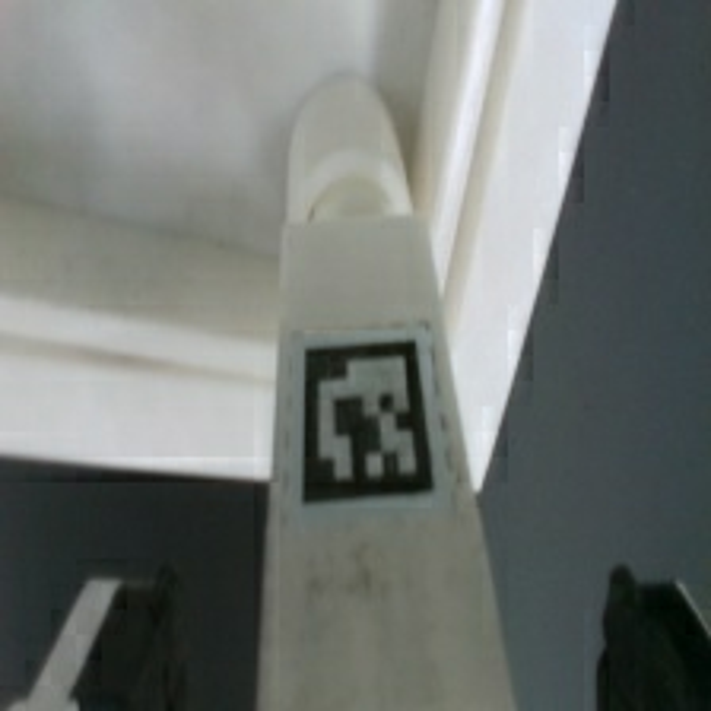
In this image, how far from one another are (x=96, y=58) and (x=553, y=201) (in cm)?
11.9

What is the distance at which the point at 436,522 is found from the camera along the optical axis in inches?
2.88

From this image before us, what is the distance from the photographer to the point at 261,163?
0.478 ft

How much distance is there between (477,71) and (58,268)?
0.110 m

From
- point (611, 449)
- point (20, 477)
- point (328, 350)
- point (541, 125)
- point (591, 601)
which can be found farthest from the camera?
point (591, 601)

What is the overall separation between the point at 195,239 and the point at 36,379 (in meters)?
0.046

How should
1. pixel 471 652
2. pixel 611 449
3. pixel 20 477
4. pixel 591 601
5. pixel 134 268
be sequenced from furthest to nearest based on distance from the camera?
pixel 591 601 → pixel 611 449 → pixel 20 477 → pixel 134 268 → pixel 471 652

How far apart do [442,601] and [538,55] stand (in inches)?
3.07

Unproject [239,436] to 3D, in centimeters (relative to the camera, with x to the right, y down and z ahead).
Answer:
(-3.5, 1.4, 14.5)

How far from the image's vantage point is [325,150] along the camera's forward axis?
12.2 cm

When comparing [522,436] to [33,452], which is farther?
[522,436]

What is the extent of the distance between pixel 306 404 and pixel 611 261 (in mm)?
131

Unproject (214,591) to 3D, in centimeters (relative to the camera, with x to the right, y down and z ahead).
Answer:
(-6.2, 5.8, 21.2)

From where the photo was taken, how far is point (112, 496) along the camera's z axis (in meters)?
0.188

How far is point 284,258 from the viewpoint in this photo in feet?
0.339

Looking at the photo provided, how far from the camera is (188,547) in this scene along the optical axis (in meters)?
0.201

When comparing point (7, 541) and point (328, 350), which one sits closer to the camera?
point (328, 350)

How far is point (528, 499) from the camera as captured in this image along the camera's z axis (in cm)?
21.0

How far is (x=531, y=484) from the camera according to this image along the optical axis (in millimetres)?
207

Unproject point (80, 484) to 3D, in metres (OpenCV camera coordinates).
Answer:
(-0.103, 0.028, 0.185)

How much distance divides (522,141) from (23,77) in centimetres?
12.8

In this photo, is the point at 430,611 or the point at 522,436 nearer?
the point at 430,611

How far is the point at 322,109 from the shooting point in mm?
133
